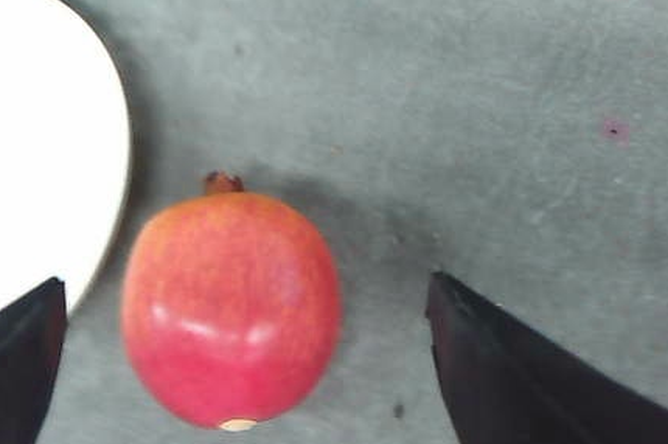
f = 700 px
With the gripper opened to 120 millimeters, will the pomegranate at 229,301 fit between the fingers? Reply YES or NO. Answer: YES
